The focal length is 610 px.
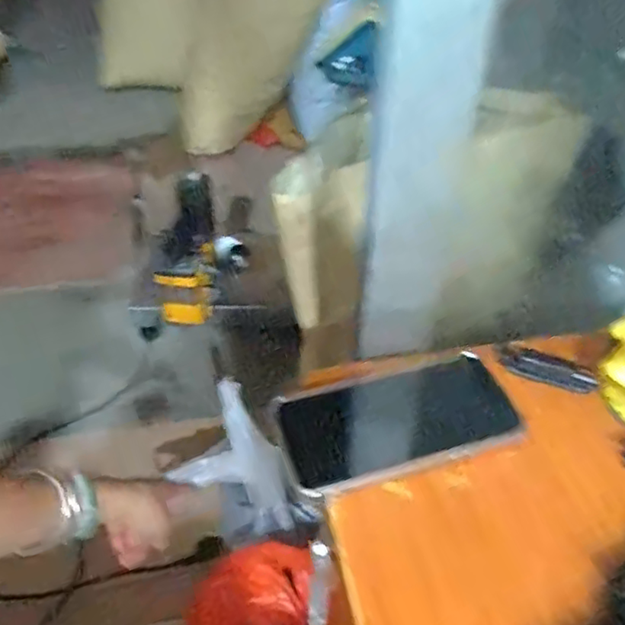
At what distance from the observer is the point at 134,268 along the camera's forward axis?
1455 mm

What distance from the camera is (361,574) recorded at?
0.355 metres

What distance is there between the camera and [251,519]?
955 mm

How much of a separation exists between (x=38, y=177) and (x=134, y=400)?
3.133 ft

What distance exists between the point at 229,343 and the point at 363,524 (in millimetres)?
937

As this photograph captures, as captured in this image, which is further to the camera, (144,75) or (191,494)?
(144,75)

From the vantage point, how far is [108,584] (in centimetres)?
91.5

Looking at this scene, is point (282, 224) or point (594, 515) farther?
point (282, 224)

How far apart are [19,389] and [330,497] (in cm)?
115.3

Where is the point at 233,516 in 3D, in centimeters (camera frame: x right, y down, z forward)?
(-12.5, 32.2, 96.1)

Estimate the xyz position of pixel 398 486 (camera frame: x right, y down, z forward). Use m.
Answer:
(0.054, 0.111, 0.387)

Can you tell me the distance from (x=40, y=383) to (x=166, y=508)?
54.0 cm

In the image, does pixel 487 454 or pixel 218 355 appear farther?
pixel 218 355

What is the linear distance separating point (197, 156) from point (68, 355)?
825 mm

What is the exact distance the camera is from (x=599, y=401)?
0.443 m

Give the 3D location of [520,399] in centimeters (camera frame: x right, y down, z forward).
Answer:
(15.0, 6.3, 43.9)

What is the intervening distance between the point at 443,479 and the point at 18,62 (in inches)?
87.65

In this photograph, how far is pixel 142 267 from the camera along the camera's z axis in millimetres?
1448

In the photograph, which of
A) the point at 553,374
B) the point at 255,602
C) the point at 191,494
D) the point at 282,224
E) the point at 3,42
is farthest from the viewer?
the point at 3,42

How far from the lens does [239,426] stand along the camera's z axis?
97.5 centimetres

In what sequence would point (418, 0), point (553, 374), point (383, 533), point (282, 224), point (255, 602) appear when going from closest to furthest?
point (418, 0) → point (383, 533) → point (553, 374) → point (282, 224) → point (255, 602)

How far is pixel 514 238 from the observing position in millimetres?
869

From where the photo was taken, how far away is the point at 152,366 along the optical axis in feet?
4.170
